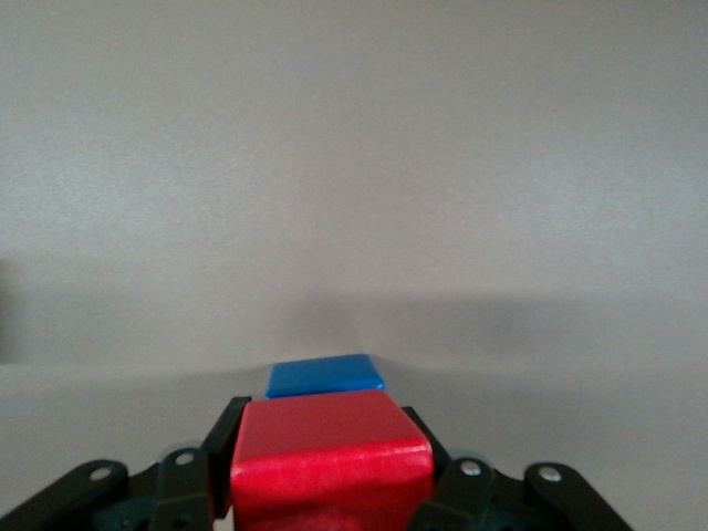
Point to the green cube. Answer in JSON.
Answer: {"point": null}
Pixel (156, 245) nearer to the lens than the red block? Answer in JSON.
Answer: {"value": false}
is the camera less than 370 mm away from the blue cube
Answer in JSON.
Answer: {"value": true}
